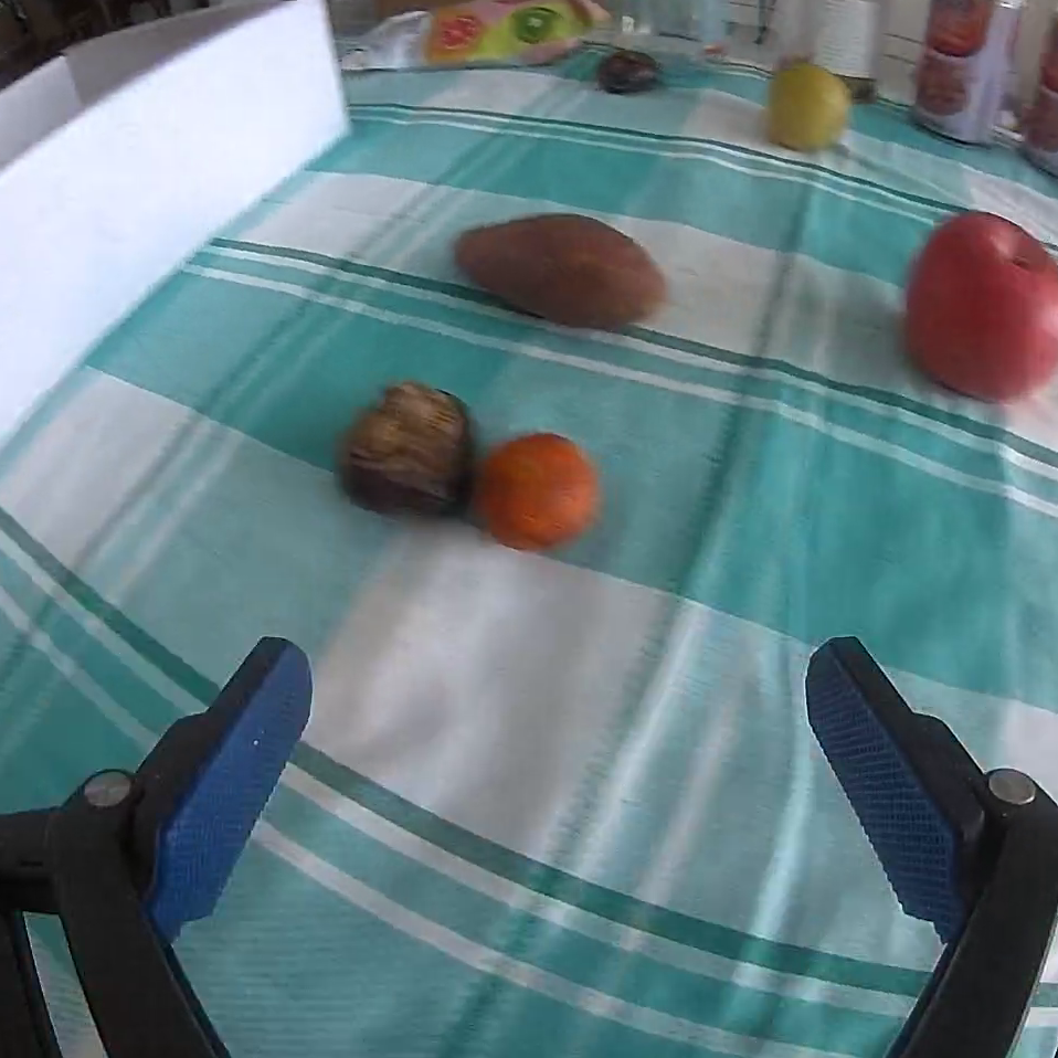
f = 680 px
- the reddish fruit located at <535, 484> est. width (centimeters): 3.2
